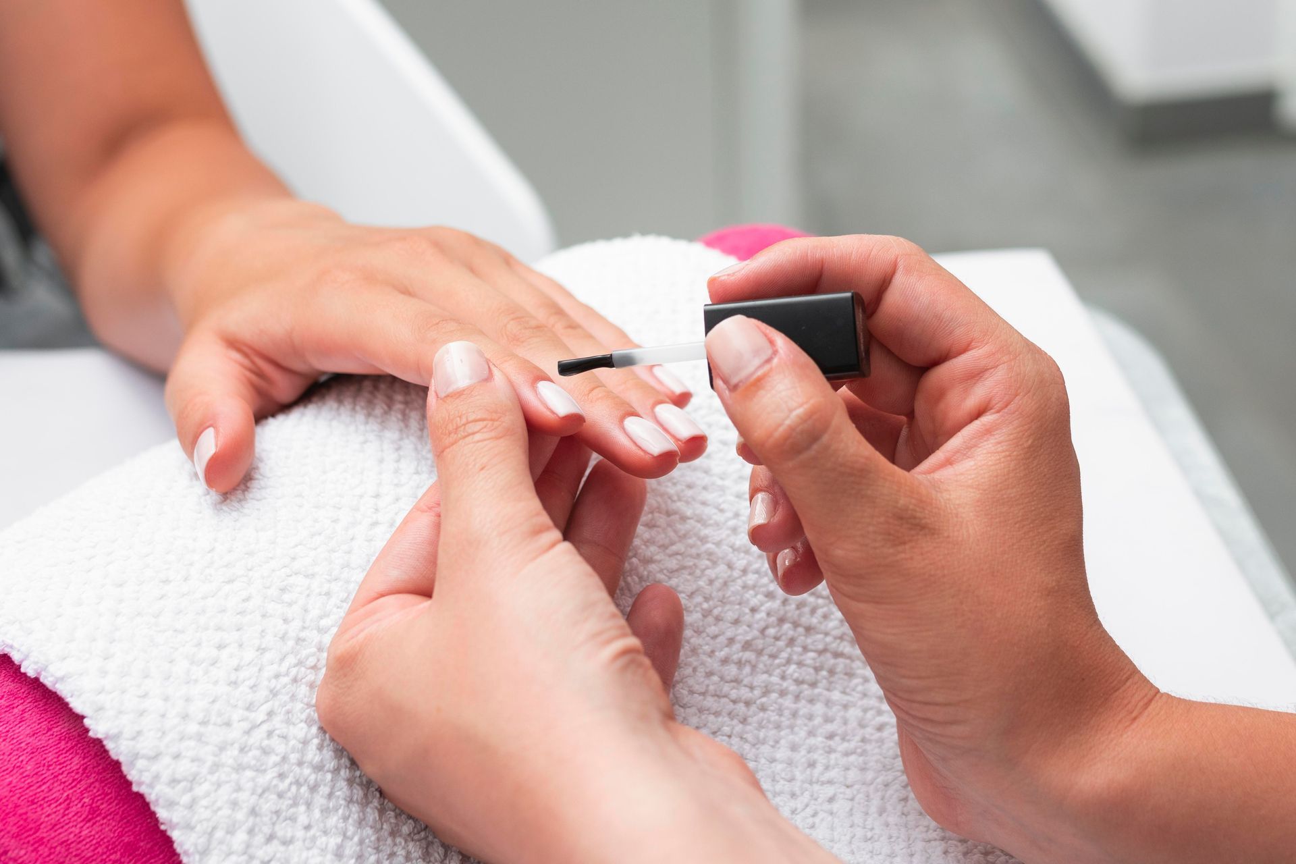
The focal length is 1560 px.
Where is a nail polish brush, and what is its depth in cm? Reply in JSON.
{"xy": [784, 315], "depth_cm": 36.5}
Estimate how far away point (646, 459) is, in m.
0.382
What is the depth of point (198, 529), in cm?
38.6
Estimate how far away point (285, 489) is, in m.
0.400
